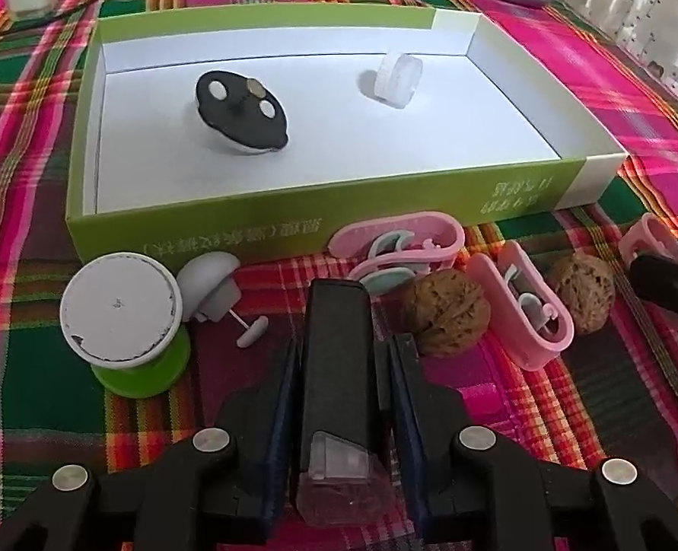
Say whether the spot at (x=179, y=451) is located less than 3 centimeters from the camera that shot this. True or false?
false

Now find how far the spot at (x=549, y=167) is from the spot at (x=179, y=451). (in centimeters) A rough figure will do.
17 centimeters

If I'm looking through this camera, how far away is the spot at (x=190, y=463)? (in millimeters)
72 millimeters

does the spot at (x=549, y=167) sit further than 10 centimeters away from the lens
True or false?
true

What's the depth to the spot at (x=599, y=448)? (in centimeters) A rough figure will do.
14 centimeters

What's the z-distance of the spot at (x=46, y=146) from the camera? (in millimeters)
182 millimeters

